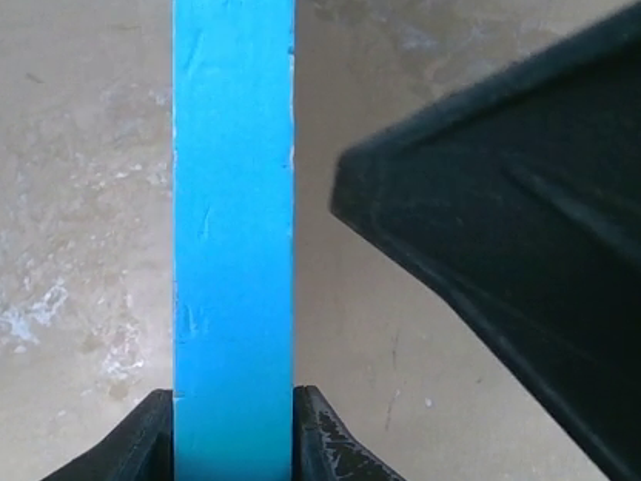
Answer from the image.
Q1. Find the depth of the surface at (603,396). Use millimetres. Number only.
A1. 85

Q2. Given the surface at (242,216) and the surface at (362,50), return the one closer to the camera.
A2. surface at (242,216)

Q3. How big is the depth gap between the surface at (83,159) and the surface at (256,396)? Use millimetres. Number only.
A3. 336

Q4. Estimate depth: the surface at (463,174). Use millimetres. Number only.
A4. 96

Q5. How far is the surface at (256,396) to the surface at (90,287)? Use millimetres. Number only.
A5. 366

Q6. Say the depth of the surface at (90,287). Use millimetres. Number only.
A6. 441

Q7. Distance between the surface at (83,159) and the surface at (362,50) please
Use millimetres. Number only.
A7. 198

